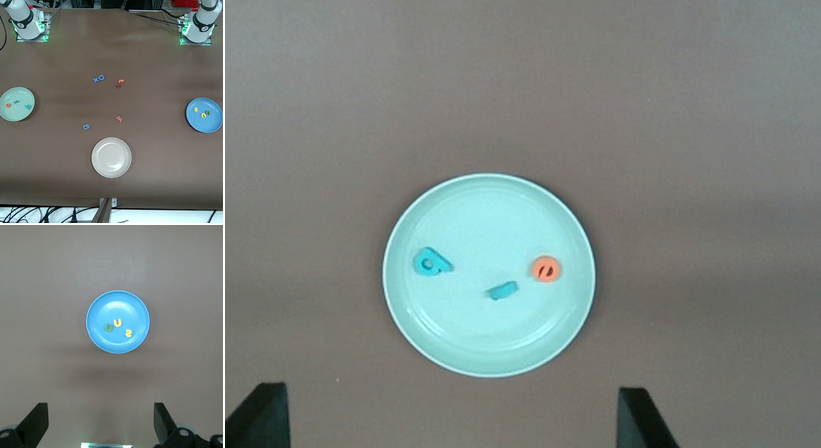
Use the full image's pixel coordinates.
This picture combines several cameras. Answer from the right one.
measured depth of the green plate @ <488, 345>	560 millimetres
direct distance point <691, 165>–the green plate @ <488, 345>	260 millimetres
point <623, 214> camera depth	539 millimetres
point <384, 113> z-depth	516 millimetres
point-to-point distance point <669, 13>–point <539, 294>	286 millimetres
real distance point <623, 214> to point <364, 159>	252 millimetres
distance between point <468, 100> and point <384, 113>	80 millimetres
